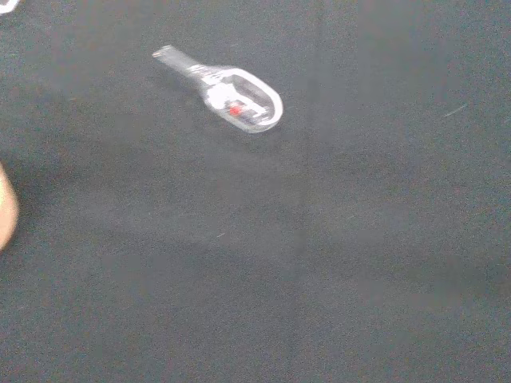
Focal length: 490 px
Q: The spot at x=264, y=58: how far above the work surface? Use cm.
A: 0.0 cm
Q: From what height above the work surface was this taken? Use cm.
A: 29.1 cm
